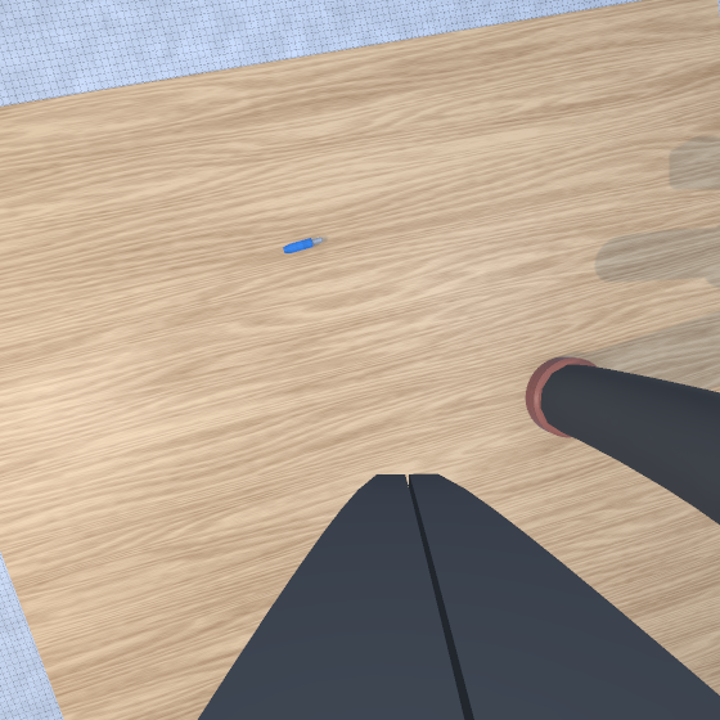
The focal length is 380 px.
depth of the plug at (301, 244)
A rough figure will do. 38 centimetres.
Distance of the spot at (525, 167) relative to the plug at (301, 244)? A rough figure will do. 25 centimetres.
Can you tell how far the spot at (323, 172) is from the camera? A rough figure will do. 38 centimetres.
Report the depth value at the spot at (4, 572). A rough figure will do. 126 centimetres.
